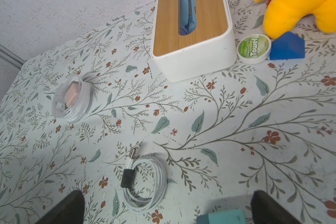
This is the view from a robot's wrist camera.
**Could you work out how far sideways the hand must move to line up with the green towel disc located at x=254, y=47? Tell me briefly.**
Best guess: 12.4cm to the right.

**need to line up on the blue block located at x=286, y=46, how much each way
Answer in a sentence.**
Move 15.5cm to the right and 4.8cm up.

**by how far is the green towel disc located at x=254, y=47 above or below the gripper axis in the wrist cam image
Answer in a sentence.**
That's 4.2cm up, gripper frame.

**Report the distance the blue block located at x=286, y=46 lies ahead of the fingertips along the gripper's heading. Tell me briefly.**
Approximately 17.6cm.

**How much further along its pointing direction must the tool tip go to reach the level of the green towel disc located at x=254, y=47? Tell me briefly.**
20.0cm.

